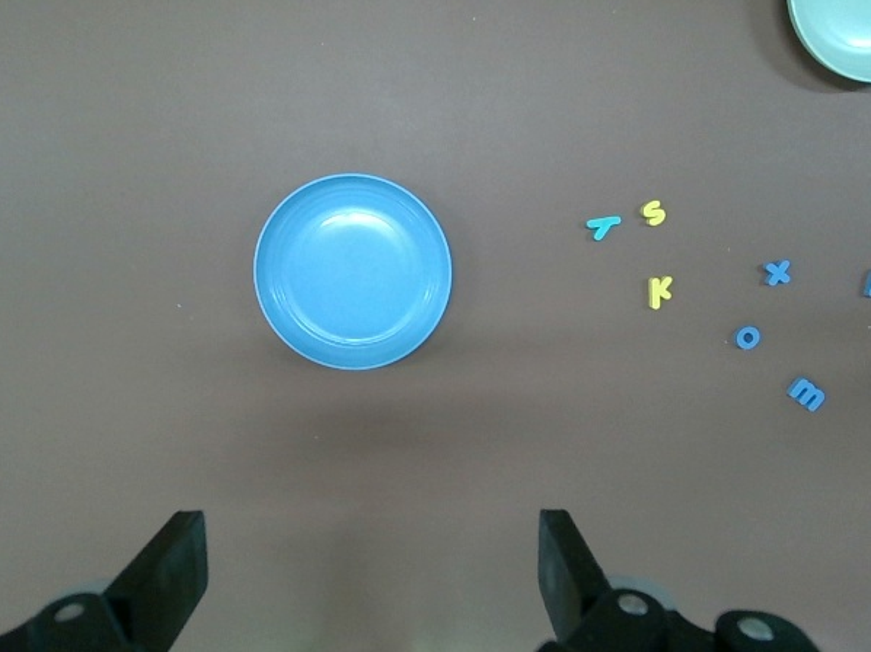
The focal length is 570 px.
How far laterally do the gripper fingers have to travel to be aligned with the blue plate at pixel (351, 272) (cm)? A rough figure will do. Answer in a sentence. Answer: My estimate is 5 cm to the left.
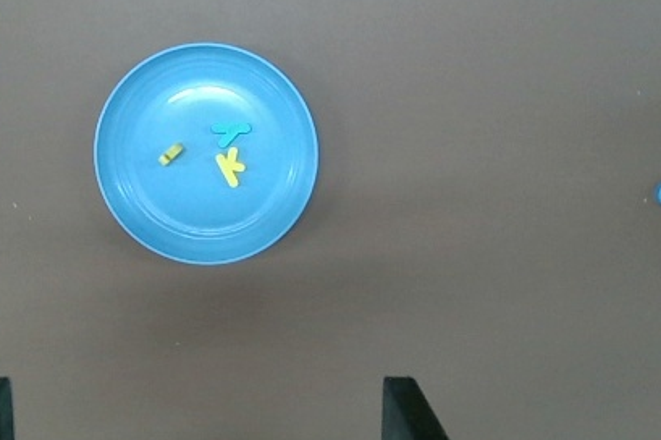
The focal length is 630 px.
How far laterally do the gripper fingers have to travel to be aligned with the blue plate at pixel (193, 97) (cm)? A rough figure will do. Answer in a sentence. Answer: My estimate is 3 cm to the left.
